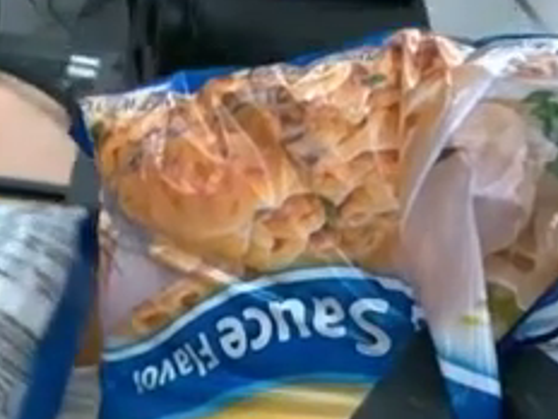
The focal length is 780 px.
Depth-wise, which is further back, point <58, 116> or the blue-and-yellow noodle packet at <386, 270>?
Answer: Point <58, 116> is further.
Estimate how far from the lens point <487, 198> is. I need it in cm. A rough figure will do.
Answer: Depth: 10 cm.
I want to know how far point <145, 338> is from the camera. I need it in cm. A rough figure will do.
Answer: It's about 12 cm away.
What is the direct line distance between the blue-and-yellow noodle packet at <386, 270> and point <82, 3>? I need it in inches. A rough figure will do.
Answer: 75 in
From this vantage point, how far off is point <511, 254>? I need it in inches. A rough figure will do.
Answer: The depth is 4 in.
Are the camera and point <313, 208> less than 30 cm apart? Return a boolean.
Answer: True
